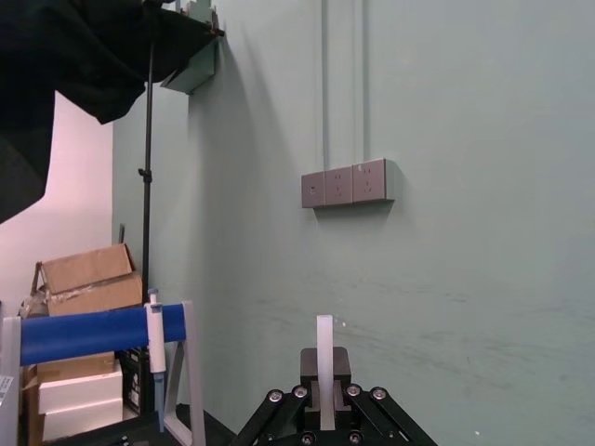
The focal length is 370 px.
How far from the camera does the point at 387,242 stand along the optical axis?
797mm

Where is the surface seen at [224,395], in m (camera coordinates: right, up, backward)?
(-0.275, -0.600, -1.311)

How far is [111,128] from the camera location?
246.9 cm

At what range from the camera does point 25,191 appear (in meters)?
1.117

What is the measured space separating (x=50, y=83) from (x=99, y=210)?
4.830 feet

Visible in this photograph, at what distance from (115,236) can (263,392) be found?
1744mm

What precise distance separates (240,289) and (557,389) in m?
0.909

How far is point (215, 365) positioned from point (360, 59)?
1.143m

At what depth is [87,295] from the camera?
164.9 centimetres

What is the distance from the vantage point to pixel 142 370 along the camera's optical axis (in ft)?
5.124

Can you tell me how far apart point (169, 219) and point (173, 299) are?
1.218 ft

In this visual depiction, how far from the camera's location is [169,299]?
5.583 ft

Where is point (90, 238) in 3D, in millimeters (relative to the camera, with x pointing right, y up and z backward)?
(-1385, -62, -2394)

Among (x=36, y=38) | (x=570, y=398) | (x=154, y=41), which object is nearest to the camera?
(x=570, y=398)

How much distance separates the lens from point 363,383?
2.756 ft

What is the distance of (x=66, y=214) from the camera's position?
91.01 inches

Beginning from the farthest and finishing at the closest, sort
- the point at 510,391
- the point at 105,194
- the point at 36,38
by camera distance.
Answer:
the point at 105,194
the point at 36,38
the point at 510,391

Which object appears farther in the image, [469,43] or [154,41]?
[154,41]

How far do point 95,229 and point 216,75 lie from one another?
1.569m

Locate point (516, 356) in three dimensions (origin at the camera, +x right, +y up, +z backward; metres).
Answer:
(0.357, -0.211, -0.601)

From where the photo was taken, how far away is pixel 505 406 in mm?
612

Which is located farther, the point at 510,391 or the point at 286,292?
the point at 286,292

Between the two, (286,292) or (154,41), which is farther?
(154,41)
